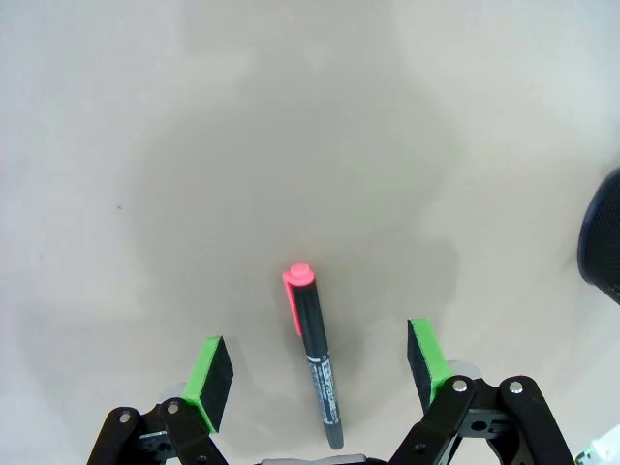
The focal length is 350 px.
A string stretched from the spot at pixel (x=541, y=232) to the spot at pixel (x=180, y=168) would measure 6.9 inches.
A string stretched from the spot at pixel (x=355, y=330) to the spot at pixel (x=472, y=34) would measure 5.7 inches.
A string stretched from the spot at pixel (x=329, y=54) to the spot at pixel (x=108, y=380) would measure 8.0 inches.
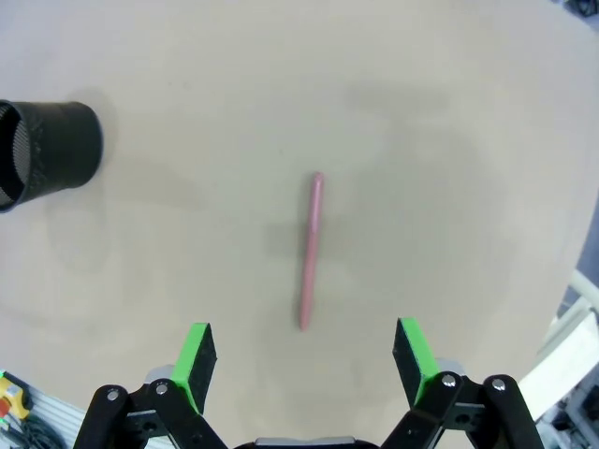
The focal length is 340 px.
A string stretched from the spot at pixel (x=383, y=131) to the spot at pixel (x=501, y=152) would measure 4.4 inches.
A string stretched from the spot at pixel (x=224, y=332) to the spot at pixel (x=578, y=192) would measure 15.1 inches.
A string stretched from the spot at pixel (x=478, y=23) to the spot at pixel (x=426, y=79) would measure 3.1 inches.
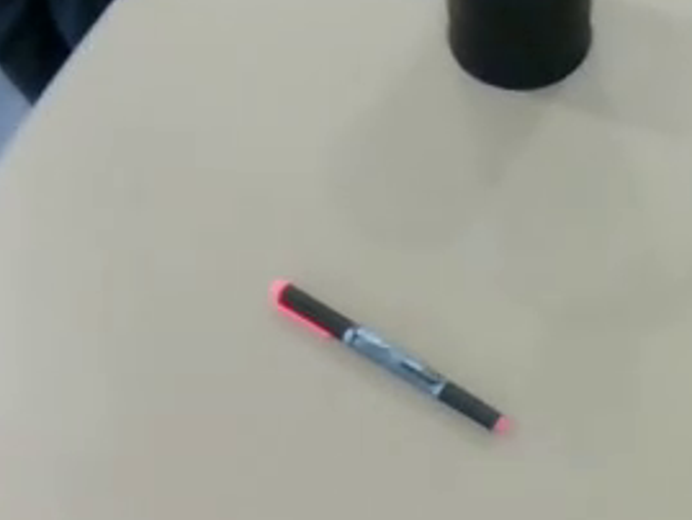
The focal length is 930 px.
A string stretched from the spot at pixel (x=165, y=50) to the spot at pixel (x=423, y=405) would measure 10.8 inches.
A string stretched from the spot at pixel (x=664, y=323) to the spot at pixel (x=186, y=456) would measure 9.8 inches.
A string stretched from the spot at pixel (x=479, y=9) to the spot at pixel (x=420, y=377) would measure 7.3 inches.
